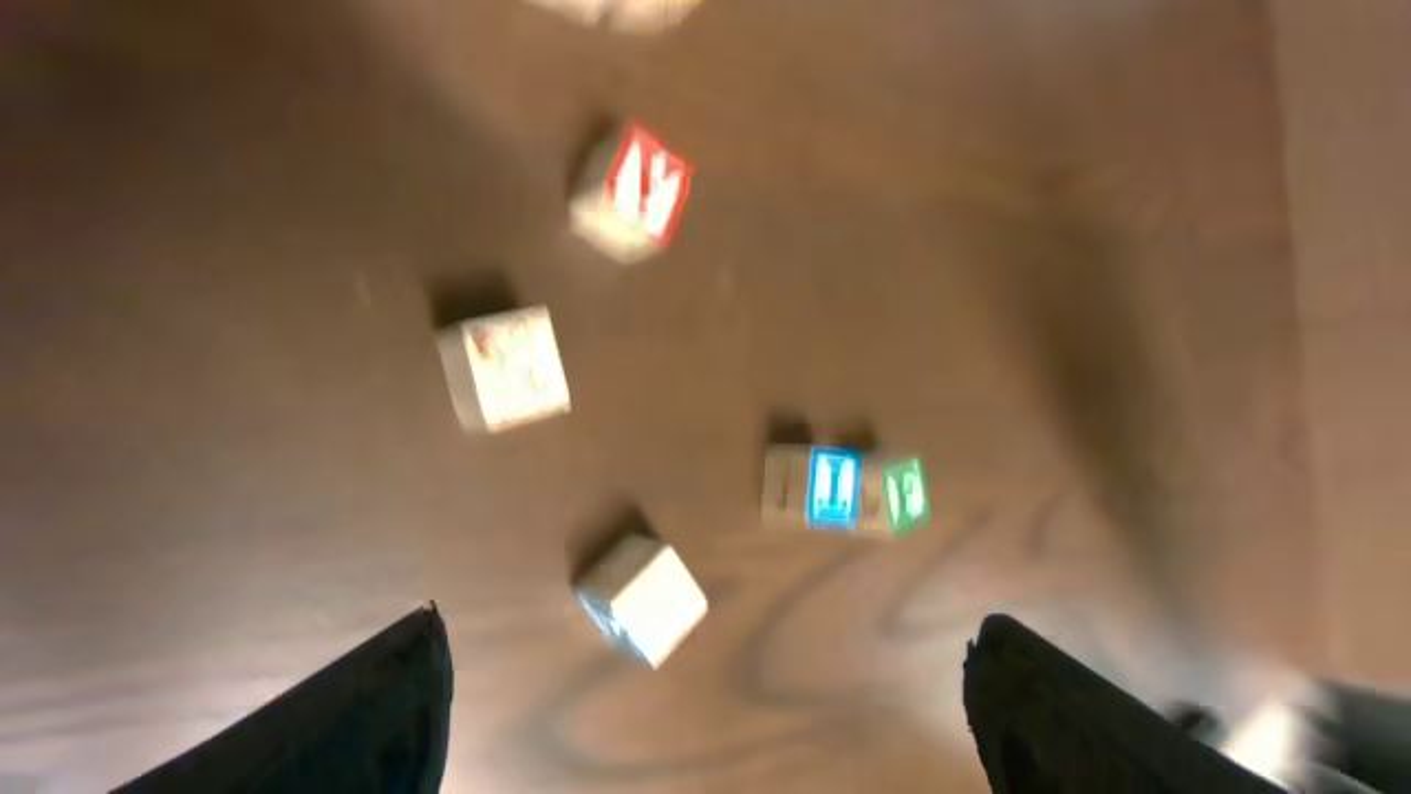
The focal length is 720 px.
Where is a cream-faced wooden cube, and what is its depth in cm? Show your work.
Position in the image: (508, 382)
Opposite edges: (448, 384), (559, 356)
Size in pixels = √((559 - 448)² + (384 - 356)²) = 114 px
True size ≈ 3.8 cm
Distance from the camera = focal length × true size / size in pixels = 720 × 3.8 / 114 = 24.0 cm
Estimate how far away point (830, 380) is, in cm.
34.8
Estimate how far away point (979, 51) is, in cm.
43.5
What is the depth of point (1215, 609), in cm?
61.1
